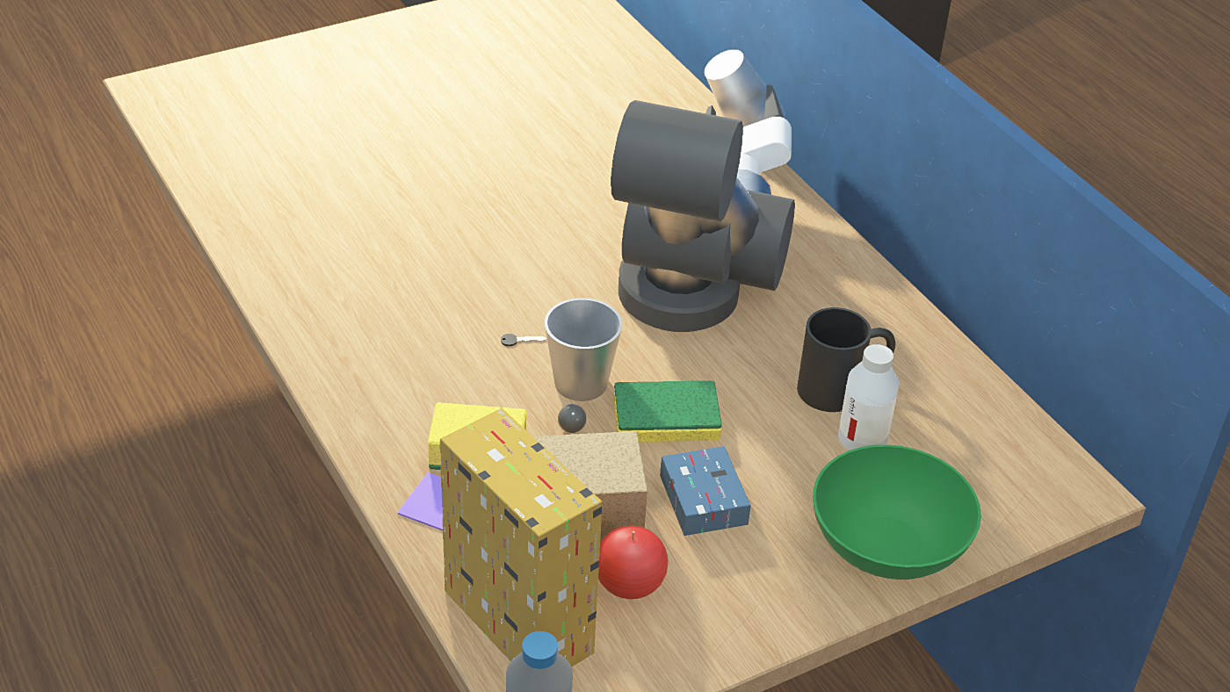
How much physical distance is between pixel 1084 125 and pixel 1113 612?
162.9 centimetres

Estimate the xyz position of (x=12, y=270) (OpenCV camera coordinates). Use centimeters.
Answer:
(-101.7, -12.7, 295.5)

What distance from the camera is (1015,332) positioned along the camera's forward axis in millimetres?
2023

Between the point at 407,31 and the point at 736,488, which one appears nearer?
the point at 736,488

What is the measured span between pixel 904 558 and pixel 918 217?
1.786 ft

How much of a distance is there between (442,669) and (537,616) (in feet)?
2.86

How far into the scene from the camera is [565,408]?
1.84 metres

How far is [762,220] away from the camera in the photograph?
1961mm

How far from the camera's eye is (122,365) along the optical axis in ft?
9.15

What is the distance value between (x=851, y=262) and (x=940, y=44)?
1.56 metres

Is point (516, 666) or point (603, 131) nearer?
point (516, 666)

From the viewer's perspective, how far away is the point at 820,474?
1740 mm

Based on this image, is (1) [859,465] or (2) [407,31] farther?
(2) [407,31]

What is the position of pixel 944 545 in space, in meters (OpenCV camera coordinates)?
(0.327, 0.198, 1.736)

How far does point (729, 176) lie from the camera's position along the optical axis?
5.974 feet

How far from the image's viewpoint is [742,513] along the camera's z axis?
1.75m

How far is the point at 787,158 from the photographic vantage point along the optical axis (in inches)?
81.98

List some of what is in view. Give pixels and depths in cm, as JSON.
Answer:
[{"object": "box", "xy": [705, 491], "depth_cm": 175.6}, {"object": "key", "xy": [514, 339], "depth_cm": 195.9}]
